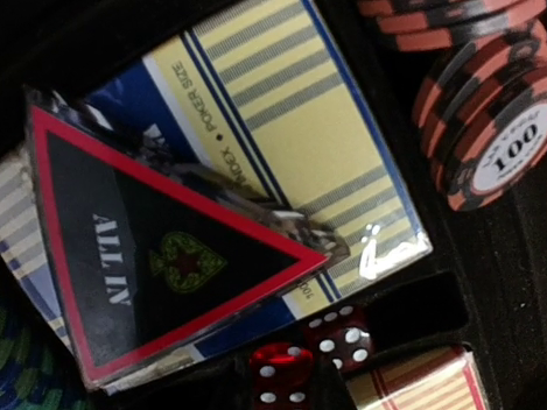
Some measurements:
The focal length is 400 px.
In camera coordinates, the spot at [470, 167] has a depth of 72 mm.
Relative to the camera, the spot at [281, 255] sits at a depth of 70 mm.
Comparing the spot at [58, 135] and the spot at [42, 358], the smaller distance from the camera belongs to the spot at [58, 135].
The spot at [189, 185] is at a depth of 67 mm.
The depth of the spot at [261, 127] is 74 mm.
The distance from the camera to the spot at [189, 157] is 75 mm.
